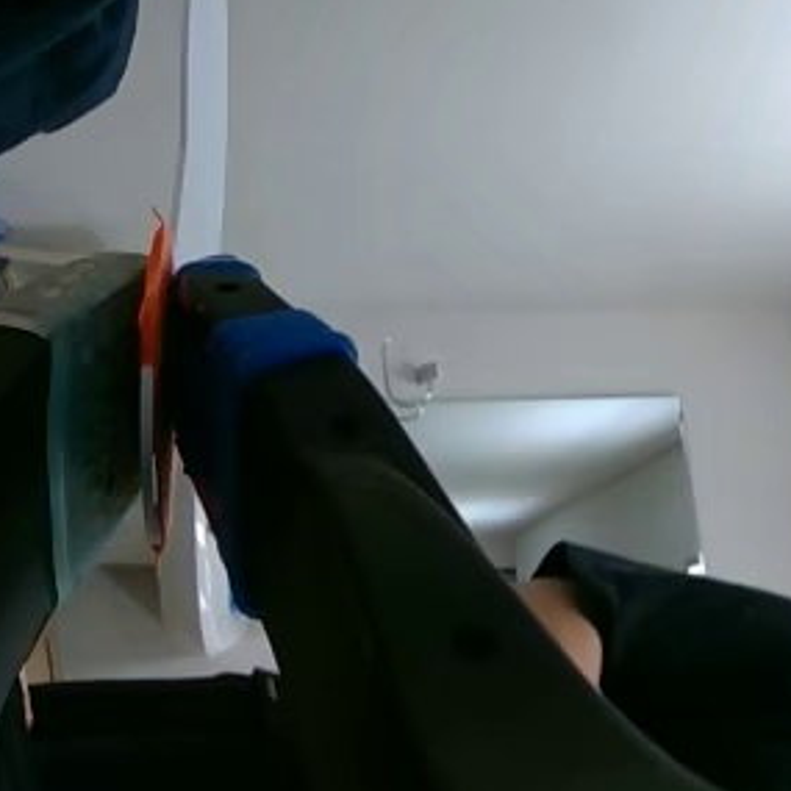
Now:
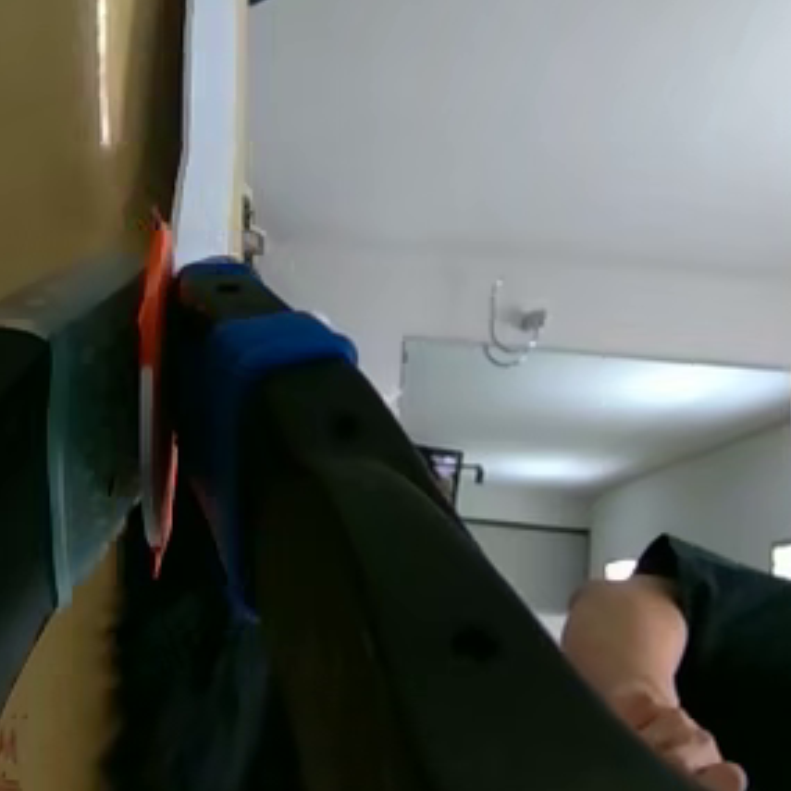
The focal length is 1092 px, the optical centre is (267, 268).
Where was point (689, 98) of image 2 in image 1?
[544, 147]
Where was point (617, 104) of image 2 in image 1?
[478, 158]
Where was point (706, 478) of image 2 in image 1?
[611, 508]
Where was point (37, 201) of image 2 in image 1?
out of view
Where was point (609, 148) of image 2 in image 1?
[476, 200]
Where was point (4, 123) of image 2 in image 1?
out of view
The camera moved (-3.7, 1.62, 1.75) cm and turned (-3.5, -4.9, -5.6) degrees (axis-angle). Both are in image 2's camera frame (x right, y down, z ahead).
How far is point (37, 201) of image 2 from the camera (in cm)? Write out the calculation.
Same point in image 1: out of view, so can't triangulate
Estimated depth ≈ 12.3 cm
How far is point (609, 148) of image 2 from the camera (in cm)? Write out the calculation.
Same point in image 1: (476, 200)
Lens distortion: small
Without the rotation = (476, 200) rotated by (3.5, 4.9, 5.6) degrees = (585, 157)
Parallax in x = 585 - 609 = -24 px
Pixels from centre = 585 - 267 = 318 px
Depth = (focal length × move right - pixels from centre × move ahead) / parallax = (1092 × (-3.7) - 318 × 1.75) / (-24) = (-4040.4 - 556.5) / (-24) = -4596.9 / (-24) = 191.5 cm
